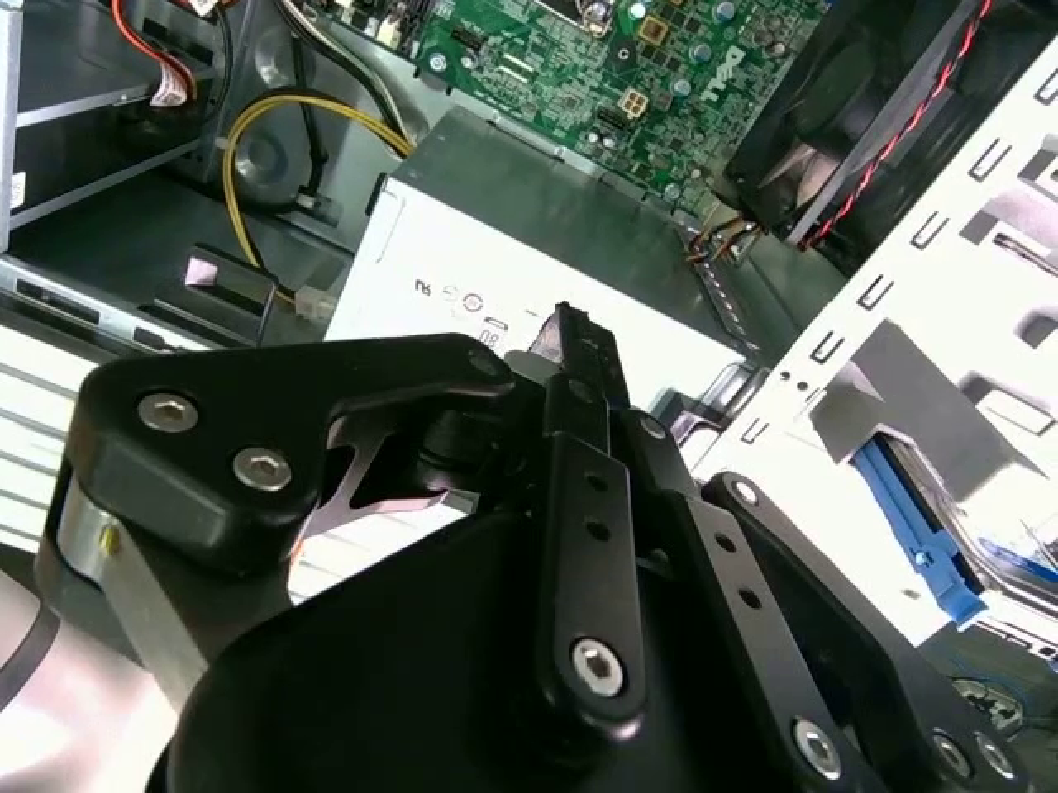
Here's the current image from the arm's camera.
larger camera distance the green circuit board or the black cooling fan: green circuit board
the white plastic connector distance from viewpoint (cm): 29.1
